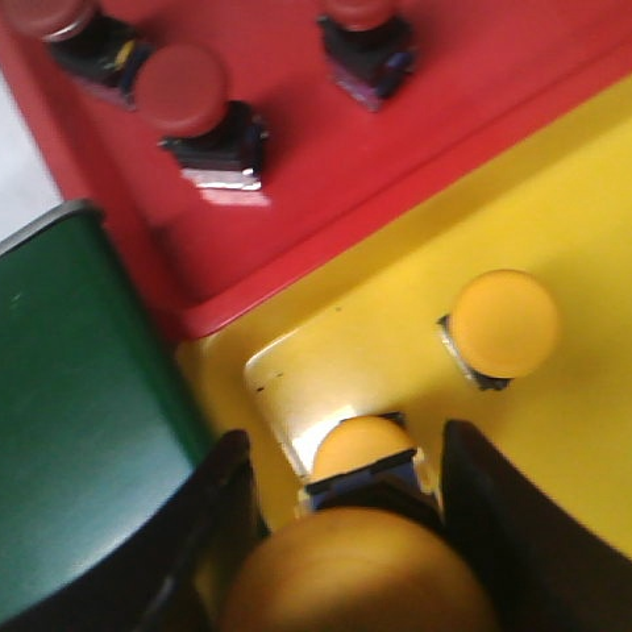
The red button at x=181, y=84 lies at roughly 25 centimetres from the camera.
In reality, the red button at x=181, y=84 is 4 centimetres wide.
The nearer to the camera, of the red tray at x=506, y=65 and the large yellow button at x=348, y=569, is the large yellow button.
